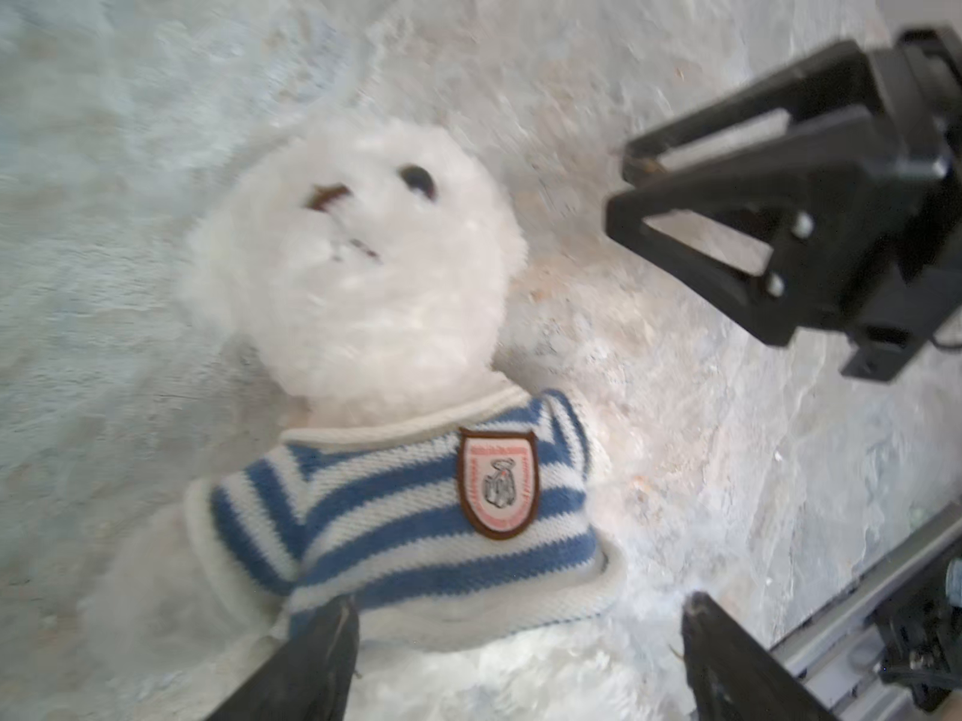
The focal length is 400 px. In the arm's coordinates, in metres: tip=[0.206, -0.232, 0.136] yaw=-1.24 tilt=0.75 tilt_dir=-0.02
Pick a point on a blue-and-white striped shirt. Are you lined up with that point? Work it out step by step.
Blue-and-white striped shirt: pixel (398, 518)
Spot straight below the gripper: (475, 579)
Error right in the picture: about -0.025 m
Error up in the picture: about 0.018 m
Picture right, in the arm's axes = (cos(yaw), sin(yaw)) = (cos(-1.24), sin(-1.24)) = (0.325, -0.946)
Picture up, in the arm's axes = (-sin(yaw), cos(yaw)) = (0.946, 0.325)
Move = error right * picture right + error up * picture up = -0.025 * (0.325, -0.946) + 0.018 * (0.946, 0.325) = (0.009, 0.030) m
Target = tip + move = (0.206, -0.232) + (0.009, 0.030) = (0.215, -0.202) m
Length of the move = sqrt(0.009^2 + 0.030^2) = 0.031 m
Lined up (within 0.02 m)? 0.031 >= 0.02, so no
